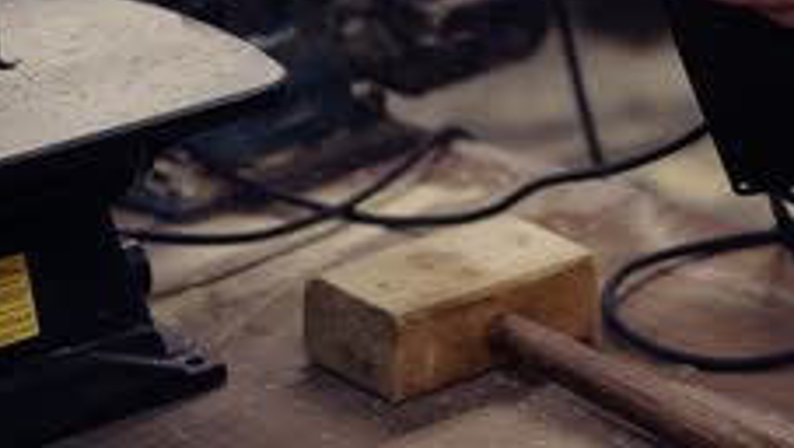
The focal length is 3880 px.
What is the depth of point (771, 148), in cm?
236.4
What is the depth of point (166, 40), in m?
2.348
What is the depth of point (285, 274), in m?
2.556
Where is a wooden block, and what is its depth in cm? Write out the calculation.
Pixel: (445, 306)
Endpoints: (306, 341), (592, 264)
Size in pixels = √((592 − 306)² + (341 − 264)²) = 296 px
Real size ≈ 18.2 cm
Depth = focal length × real size / size in pixels = 3880 × 18.2 / 296 = 238.6 cm
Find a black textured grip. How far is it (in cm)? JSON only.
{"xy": [743, 50], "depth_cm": 232.6}
